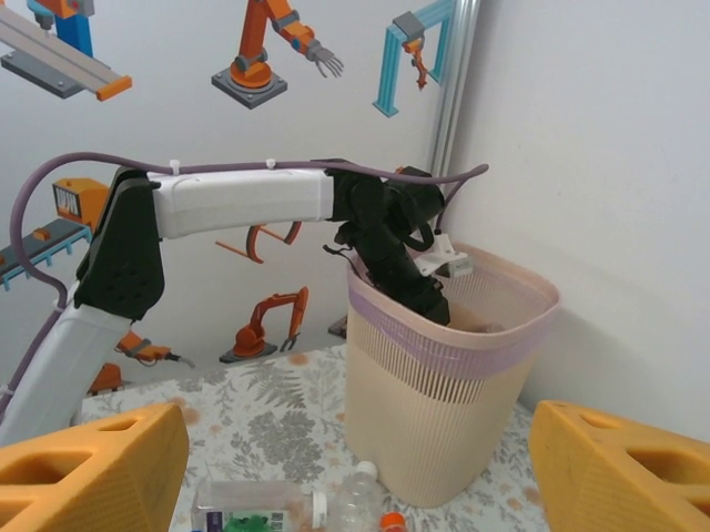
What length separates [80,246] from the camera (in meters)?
0.690

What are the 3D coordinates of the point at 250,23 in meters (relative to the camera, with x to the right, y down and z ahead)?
(-0.165, -0.376, 0.676)

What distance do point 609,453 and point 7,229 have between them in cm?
79.9

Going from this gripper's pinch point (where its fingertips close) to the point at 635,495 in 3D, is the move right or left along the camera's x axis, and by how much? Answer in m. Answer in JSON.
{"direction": "right", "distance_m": 0.039}

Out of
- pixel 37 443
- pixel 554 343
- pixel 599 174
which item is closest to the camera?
pixel 37 443

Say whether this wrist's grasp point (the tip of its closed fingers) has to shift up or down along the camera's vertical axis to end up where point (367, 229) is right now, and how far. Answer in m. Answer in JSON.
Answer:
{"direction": "up", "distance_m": 0.074}

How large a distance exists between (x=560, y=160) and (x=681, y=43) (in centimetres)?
22.2

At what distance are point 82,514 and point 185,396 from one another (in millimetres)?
756

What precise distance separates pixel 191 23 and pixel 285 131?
0.215m

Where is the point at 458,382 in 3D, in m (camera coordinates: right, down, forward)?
(0.115, 0.133, 0.491)

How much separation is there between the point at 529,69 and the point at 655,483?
0.869 meters

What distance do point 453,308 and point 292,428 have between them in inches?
12.93

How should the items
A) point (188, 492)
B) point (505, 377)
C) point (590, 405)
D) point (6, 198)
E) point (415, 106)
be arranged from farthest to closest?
point (415, 106) → point (590, 405) → point (6, 198) → point (188, 492) → point (505, 377)

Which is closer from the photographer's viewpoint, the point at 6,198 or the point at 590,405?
the point at 6,198

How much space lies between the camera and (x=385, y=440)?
1.924 ft

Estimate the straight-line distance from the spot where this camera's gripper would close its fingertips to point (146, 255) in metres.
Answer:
0.354

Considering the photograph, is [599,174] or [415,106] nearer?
[599,174]

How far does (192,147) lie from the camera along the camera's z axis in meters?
0.711

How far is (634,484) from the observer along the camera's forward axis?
6.1 centimetres

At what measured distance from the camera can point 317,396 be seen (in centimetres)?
78.2

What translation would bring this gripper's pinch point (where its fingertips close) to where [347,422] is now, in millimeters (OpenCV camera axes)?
(-13, 209, 577)

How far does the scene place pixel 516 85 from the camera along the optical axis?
0.819m

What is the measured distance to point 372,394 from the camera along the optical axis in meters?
0.582

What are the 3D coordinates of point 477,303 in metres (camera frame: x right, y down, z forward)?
(0.195, 0.061, 0.701)

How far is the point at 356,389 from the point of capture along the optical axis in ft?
2.023

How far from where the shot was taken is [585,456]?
0.073 metres

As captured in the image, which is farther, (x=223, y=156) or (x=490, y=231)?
(x=490, y=231)
